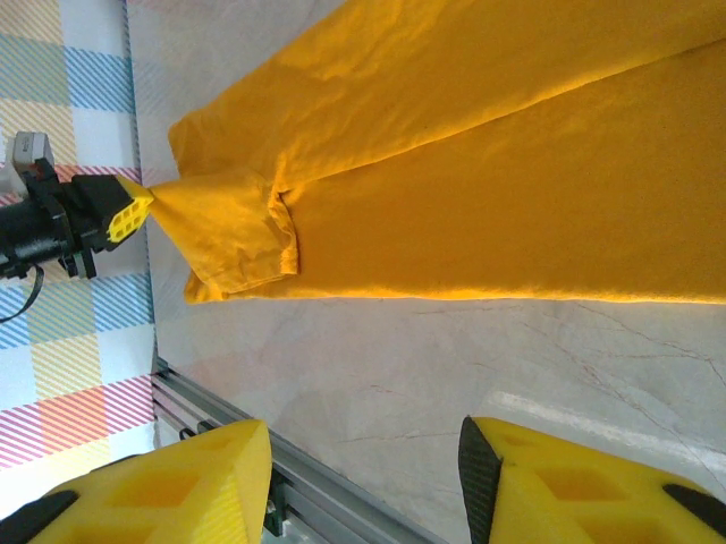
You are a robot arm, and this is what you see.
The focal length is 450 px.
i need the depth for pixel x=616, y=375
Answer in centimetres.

20.9 cm

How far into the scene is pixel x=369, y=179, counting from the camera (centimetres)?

31.0 cm

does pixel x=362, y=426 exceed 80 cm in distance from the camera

No

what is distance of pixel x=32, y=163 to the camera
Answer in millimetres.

390 mm

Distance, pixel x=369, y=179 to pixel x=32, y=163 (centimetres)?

30.8 cm

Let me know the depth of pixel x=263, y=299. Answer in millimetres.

447 mm

